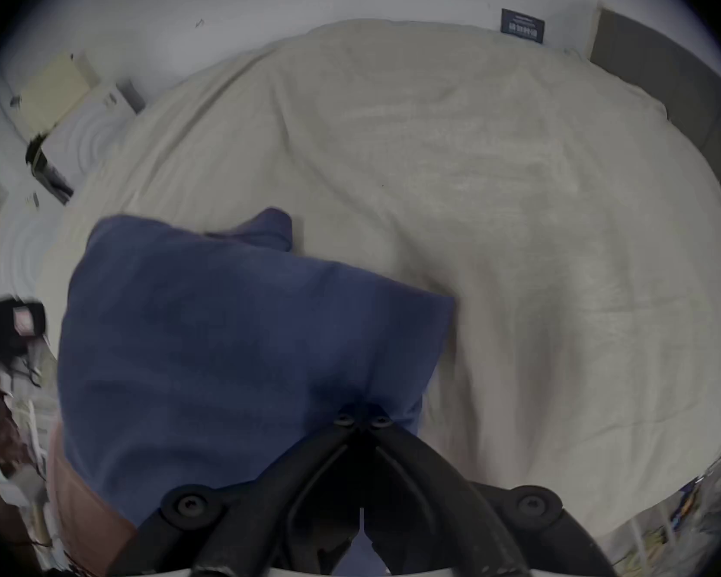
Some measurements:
(1) Estimate how far from the lens the surface at column 393, row 511 is.
(1) 5.9 cm (2) 3.5 cm (3) 2.0 cm
Solution: (1) 5.9 cm
(2) What's the depth of the surface at column 199, row 289 in this frame?
(1) 7.1 cm (2) 12.5 cm
Solution: (2) 12.5 cm
(3) The surface at column 418, row 459 — depth?
(1) 6.1 cm (2) 3.4 cm
Solution: (1) 6.1 cm
(4) Range to the surface at column 342, row 248?
(1) 12.7 cm (2) 18.7 cm
Solution: (1) 12.7 cm
(5) Identify the one closer to the camera: the surface at column 244, row 341 or the surface at column 331, row 121.
(1) the surface at column 331, row 121 (2) the surface at column 244, row 341
Solution: (2) the surface at column 244, row 341
(6) What depth would a depth sensor at the camera report for the surface at column 556, row 271?
(1) 20.8 cm (2) 14.4 cm (3) 10.0 cm
Solution: (3) 10.0 cm
(7) Find the distance between the surface at column 331, row 121 and the surface at column 556, row 271.
(1) 42.9 cm (2) 19.9 cm
Solution: (2) 19.9 cm
(8) Please compute the straight-line distance between the surface at column 342, row 248 and the surface at column 244, row 341.
(1) 7.1 cm (2) 3.5 cm
Solution: (1) 7.1 cm
